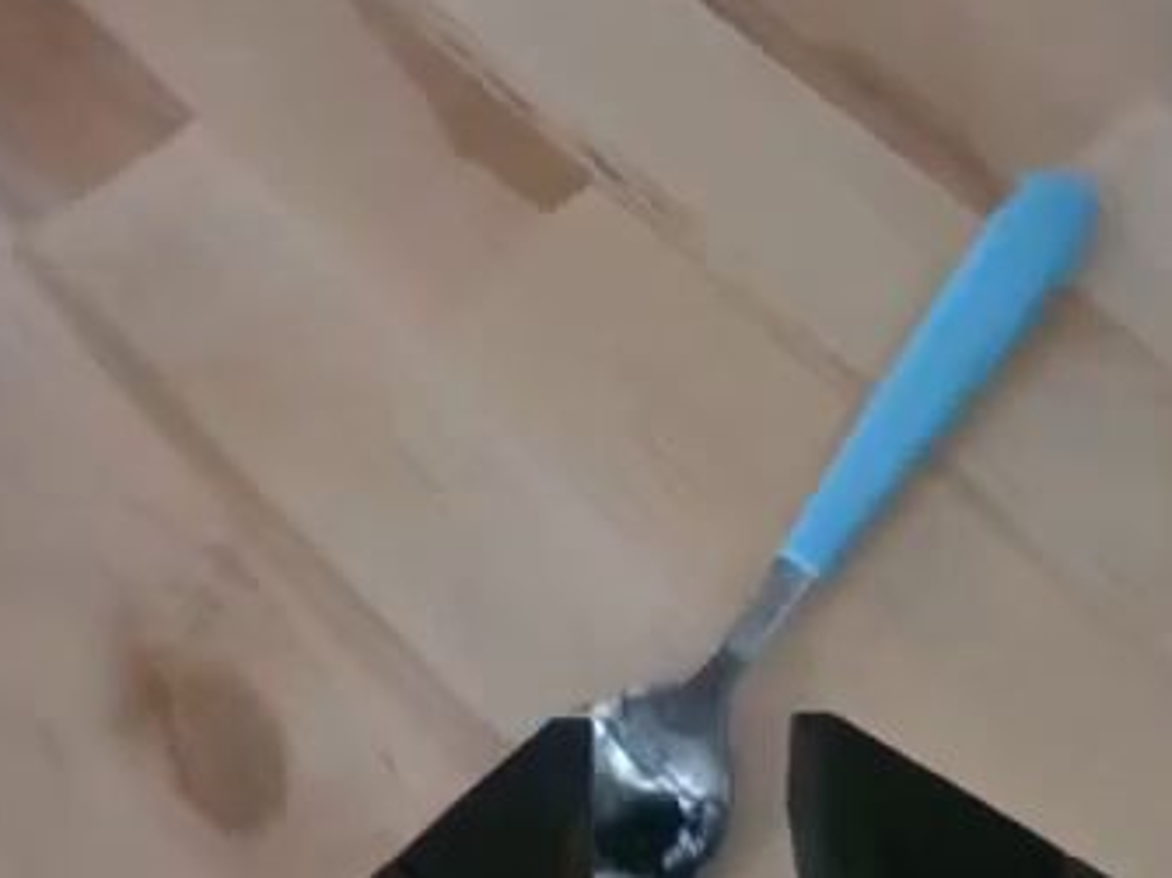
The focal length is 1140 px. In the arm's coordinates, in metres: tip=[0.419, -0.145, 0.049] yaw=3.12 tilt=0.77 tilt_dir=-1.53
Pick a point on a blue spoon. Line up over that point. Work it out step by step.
Blue spoon: pixel (918, 397)
Where the gripper would land: (700, 861)
Gap right in the picture ≈ 0.036 m
Gap up in the picture ≈ 0.071 m
Picture right, in the arm's axes = (cos(yaw), sin(yaw)) = (cos(3.12), sin(3.12)) = (-1.000, 0.022)
Picture up, in the arm's axes = (-sin(yaw), cos(yaw)) = (-0.022, -1.000)
Move = gap right * picture right + gap up * picture up = 0.036 * (-1.000, 0.022) + 0.071 * (-0.022, -1.000) = (-0.038, -0.070) m
Target = tip + move = (0.419, -0.145) + (-0.038, -0.070) = (0.381, -0.215) m
Distance to move = sqrt((-0.038)^2 + (-0.070)^2) = 0.080 m
Lined up before the move (within 0.02 m)? 0.080 >= 0.02, so no
